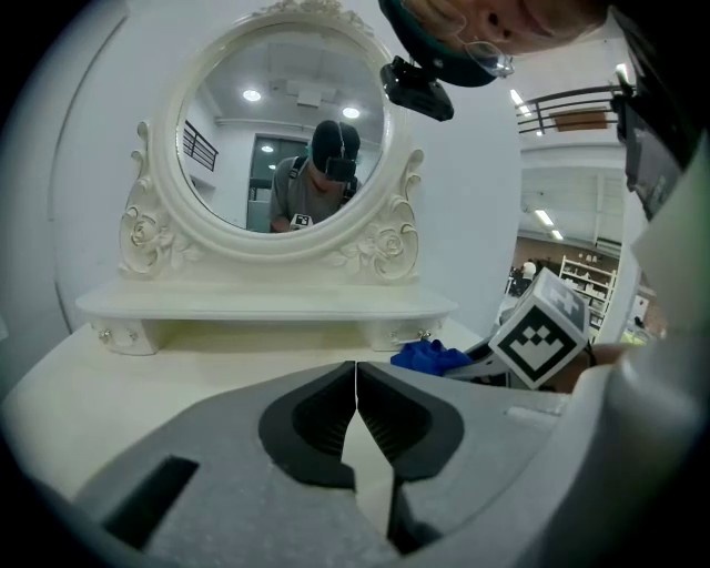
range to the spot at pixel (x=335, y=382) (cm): 8.0
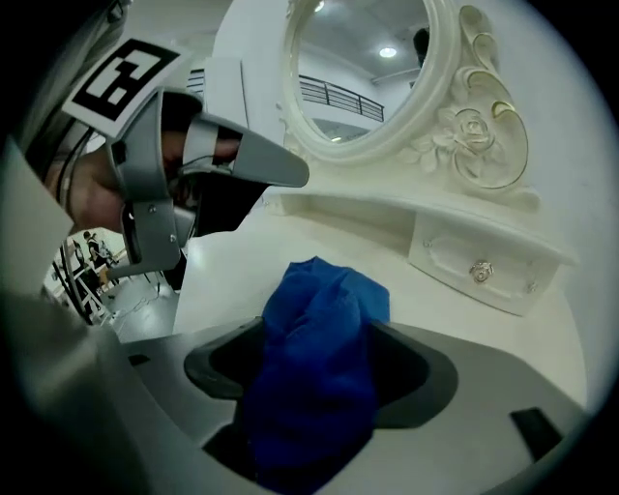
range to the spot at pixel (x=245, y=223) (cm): 52.9
